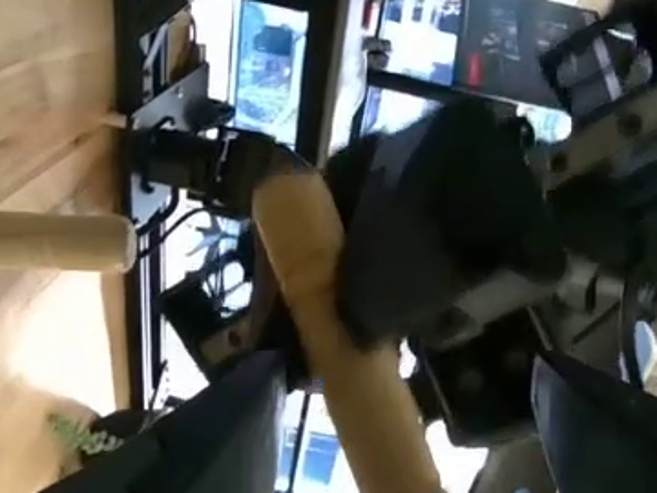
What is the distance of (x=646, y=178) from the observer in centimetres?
18.5

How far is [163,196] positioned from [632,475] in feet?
2.091

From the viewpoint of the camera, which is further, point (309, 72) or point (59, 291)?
point (309, 72)

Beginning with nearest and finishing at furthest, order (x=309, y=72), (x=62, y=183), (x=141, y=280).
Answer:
(x=62, y=183) → (x=141, y=280) → (x=309, y=72)

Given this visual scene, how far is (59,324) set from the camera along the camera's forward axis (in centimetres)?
55.3

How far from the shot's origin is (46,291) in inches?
20.39

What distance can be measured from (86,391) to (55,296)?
15.9 cm

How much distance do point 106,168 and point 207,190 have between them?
3.75 inches

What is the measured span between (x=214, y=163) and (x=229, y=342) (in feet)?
1.363

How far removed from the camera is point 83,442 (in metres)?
0.630

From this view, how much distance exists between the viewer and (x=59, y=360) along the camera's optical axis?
1.863ft

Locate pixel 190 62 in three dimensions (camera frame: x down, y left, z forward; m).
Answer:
(-0.210, 0.157, 0.696)

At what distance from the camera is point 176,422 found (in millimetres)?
75

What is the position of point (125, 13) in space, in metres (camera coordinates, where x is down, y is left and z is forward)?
(-0.200, 0.175, 0.525)

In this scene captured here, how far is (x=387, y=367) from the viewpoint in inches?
4.87

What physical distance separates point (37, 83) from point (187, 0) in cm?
14.9

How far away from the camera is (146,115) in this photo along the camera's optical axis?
58.4 centimetres

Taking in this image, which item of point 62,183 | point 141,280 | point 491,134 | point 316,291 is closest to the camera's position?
point 316,291

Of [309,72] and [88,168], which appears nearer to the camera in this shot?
[88,168]

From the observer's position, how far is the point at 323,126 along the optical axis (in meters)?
1.057

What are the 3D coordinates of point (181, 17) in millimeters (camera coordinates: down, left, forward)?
(-252, 161, 670)

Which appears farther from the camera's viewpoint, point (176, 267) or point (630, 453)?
point (176, 267)

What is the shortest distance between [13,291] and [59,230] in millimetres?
339
